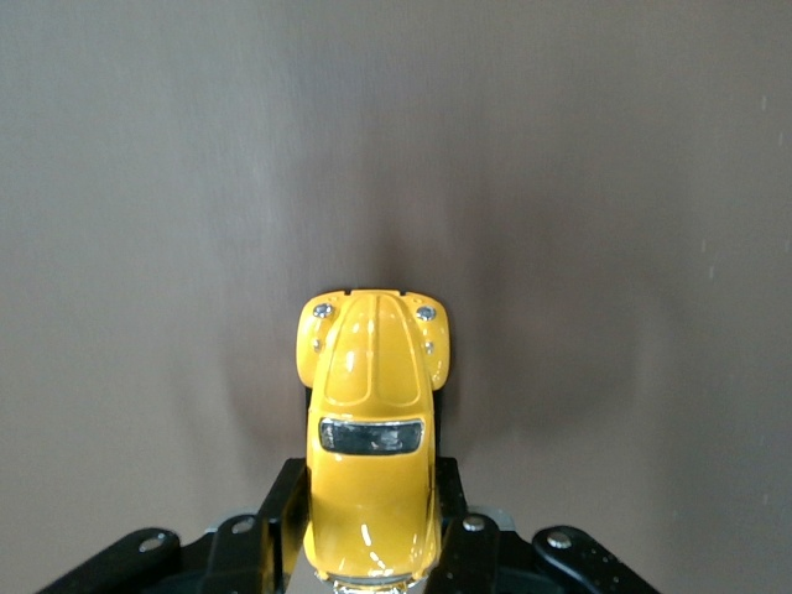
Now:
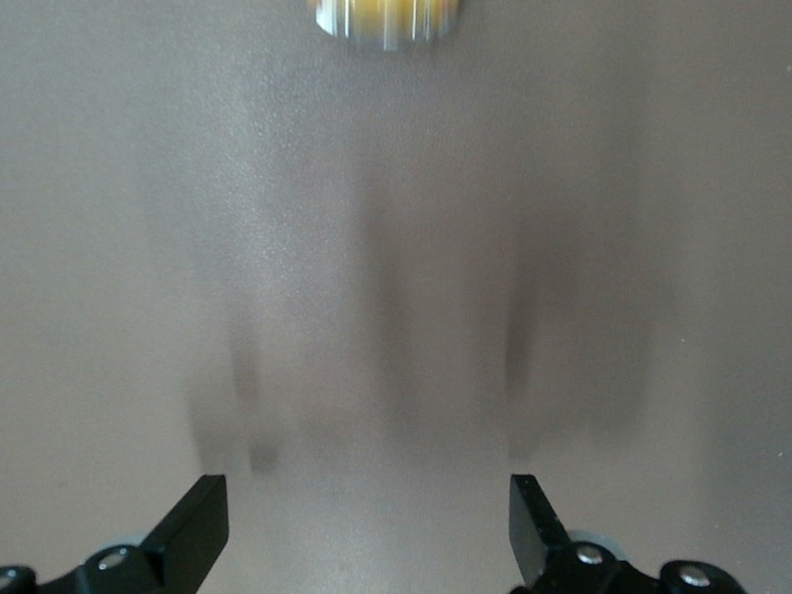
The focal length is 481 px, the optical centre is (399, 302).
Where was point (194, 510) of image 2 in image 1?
on the gripper
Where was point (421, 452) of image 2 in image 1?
out of view
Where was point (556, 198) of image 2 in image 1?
out of view
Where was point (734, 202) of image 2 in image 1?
out of view
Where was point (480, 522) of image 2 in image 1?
out of view
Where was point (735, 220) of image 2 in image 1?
out of view
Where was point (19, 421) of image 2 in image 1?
out of view
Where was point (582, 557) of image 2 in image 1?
on the gripper
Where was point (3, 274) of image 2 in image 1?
out of view
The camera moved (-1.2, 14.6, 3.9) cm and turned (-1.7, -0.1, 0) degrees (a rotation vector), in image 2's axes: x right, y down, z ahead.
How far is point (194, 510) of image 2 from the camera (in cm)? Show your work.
Match in image 1: it moves with the camera, so can't triangulate
Depth by eye ≈ 12.8 cm
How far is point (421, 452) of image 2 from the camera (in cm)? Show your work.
Match in image 1: out of view, so can't triangulate
Depth by eye ≈ 16.5 cm
